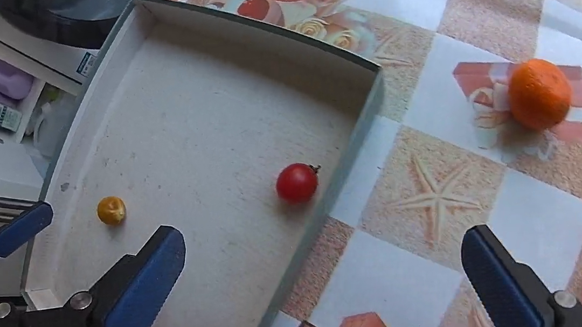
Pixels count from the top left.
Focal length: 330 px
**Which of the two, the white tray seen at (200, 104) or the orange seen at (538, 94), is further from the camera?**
The white tray

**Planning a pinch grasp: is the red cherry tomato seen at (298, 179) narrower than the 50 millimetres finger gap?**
Yes

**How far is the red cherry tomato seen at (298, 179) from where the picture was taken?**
17.4 centimetres

